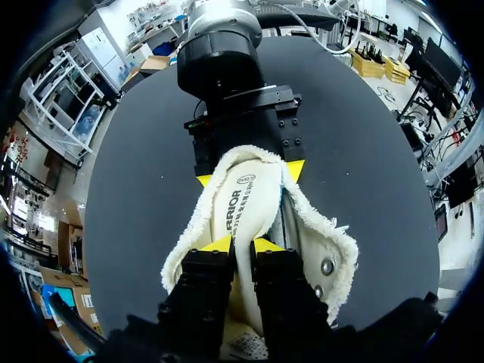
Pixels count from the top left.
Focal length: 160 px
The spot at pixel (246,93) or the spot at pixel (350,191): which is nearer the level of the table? spot at pixel (350,191)
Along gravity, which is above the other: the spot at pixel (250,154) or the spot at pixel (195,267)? spot at pixel (195,267)
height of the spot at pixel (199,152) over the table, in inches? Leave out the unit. 1.2
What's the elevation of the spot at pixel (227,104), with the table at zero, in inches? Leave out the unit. 2.5
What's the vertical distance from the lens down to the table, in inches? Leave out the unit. 6.8
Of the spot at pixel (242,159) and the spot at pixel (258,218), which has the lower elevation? spot at pixel (242,159)
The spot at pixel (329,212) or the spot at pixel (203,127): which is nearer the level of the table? spot at pixel (329,212)
